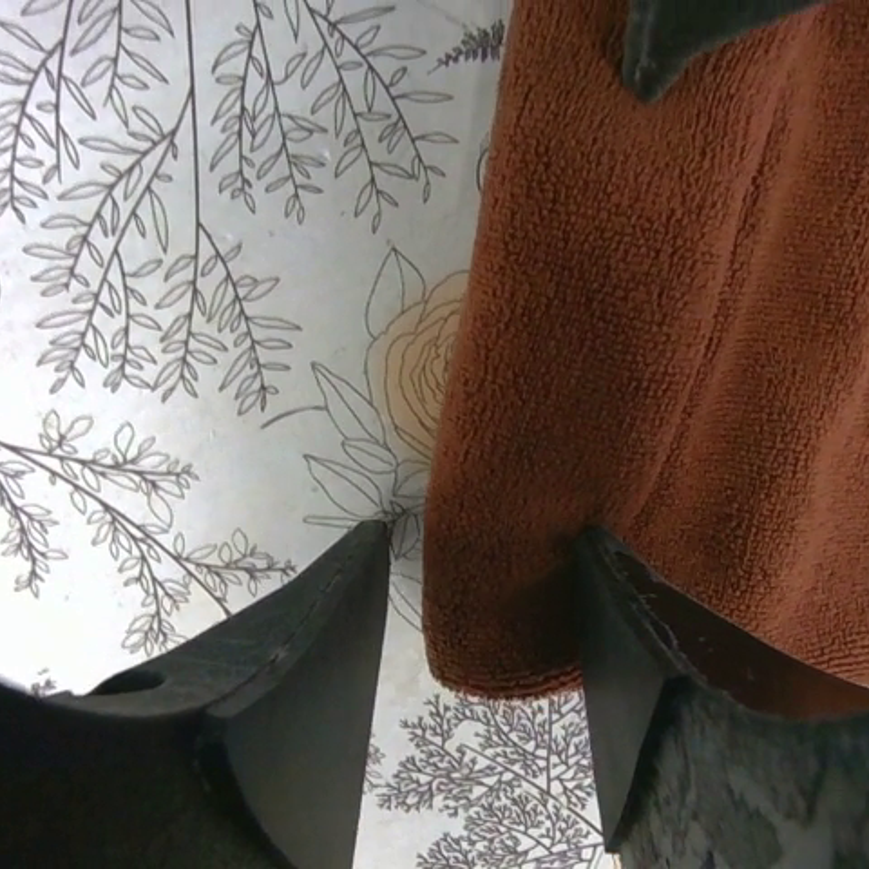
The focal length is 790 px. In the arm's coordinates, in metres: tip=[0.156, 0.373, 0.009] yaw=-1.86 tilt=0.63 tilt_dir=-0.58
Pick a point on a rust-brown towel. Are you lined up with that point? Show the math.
Rust-brown towel: pixel (849, 352)
Where the gripper would land if it went straight down: (476, 535)
Gap right in the picture ≈ 0.066 m
Gap up in the picture ≈ 0.035 m
Picture right, in the arm's axes = (cos(yaw), sin(yaw)) = (cos(-1.86), sin(-1.86)) = (-0.285, -0.958)
Picture up, in the arm's axes = (-sin(yaw), cos(yaw)) = (0.958, -0.285)
Move = gap right × picture right + gap up × picture up = 0.066 × (-0.285, -0.958) + 0.035 × (0.958, -0.285) = (0.015, -0.073) m
Goal = tip + move = (0.156, 0.373) + (0.015, -0.073) = (0.171, 0.300) m
Length of the move = √(0.015² + (-0.073)²) = 0.075 m
Lined up (within 0.02 m)? 0.075 ≥ 0.02, so no
